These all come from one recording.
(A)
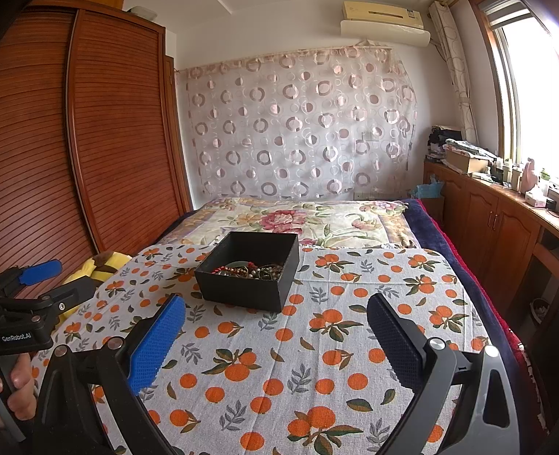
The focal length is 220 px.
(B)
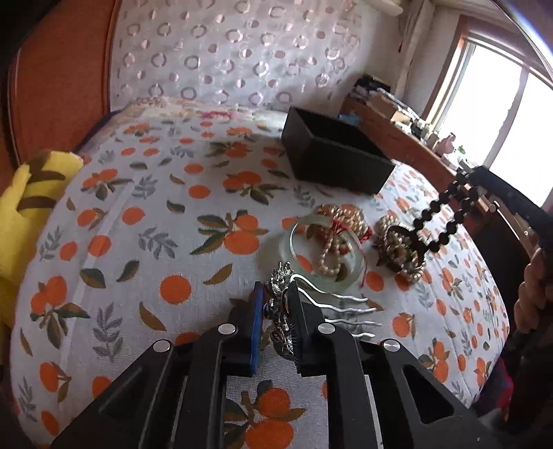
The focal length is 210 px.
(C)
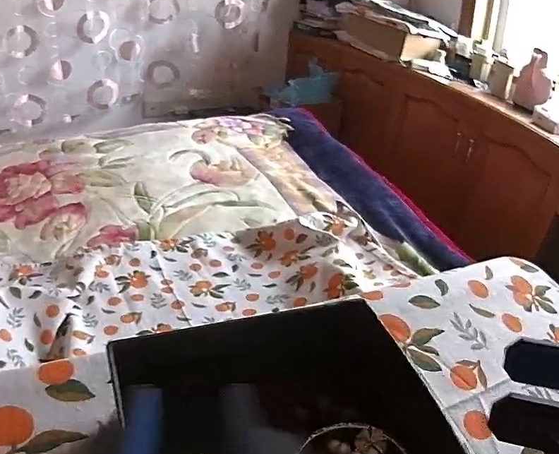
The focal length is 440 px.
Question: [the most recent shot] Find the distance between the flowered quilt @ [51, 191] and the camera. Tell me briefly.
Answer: About 87 centimeters.

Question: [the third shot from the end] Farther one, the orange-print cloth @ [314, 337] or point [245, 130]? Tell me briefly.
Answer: Probably point [245, 130].

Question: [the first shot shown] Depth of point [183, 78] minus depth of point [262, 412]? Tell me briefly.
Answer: 173 centimeters.

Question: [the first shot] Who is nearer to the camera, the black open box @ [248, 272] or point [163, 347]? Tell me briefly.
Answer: Point [163, 347].

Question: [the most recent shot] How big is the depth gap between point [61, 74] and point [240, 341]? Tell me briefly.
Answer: Around 145 centimeters deeper.

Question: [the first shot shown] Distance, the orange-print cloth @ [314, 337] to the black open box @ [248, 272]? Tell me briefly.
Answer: Straight line: 15 centimeters.

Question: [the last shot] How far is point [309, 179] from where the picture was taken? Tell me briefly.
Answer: The depth is 109 centimeters.

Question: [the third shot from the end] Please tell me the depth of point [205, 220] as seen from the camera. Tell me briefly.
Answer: That's 127 centimeters.

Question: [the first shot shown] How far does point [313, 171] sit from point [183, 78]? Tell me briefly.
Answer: Estimated: 175 centimeters.

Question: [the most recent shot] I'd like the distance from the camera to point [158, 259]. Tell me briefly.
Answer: It's about 72 centimeters away.

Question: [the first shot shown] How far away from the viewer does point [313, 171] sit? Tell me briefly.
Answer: 211 centimeters, roughly.

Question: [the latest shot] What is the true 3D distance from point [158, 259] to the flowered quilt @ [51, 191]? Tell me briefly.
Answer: The distance is about 36 centimeters.

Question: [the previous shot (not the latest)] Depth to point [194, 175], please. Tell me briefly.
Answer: Around 20 centimeters.

